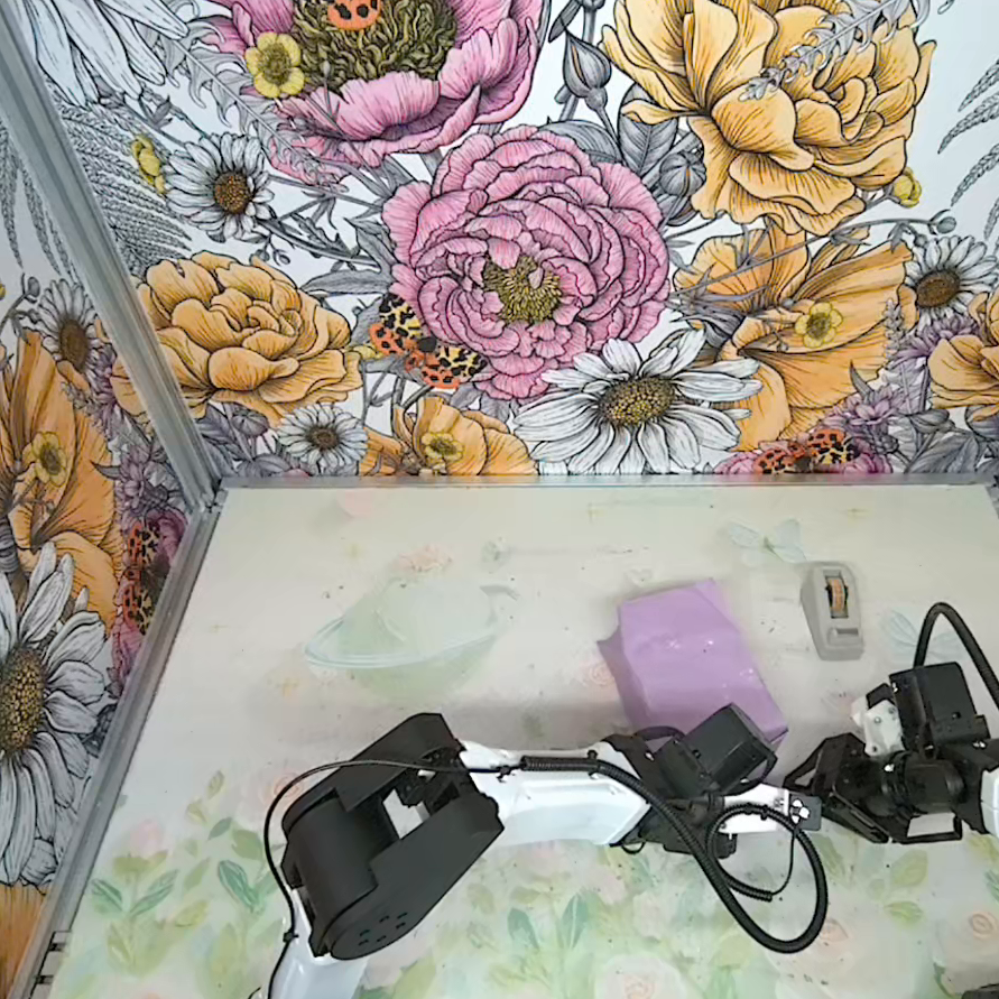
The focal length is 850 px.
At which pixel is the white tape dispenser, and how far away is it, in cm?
(826, 594), 106.1 cm
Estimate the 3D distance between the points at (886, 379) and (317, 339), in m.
0.765
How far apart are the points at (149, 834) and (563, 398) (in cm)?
72.9
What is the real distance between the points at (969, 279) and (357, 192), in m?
0.741
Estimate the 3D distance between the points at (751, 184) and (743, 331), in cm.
18.8
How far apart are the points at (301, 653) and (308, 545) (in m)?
0.188
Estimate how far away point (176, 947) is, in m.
0.833
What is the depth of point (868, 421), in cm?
121.9
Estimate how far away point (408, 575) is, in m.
1.137
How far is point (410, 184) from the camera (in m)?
0.957
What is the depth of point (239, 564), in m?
1.156
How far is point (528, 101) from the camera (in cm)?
89.1
